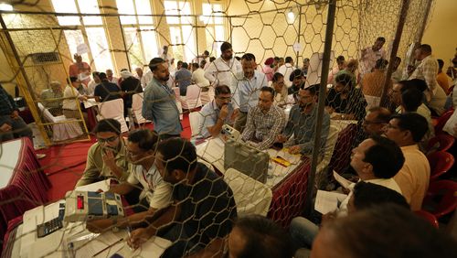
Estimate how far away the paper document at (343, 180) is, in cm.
161.9
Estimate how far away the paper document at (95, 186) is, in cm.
144.3
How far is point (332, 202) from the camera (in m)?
1.441
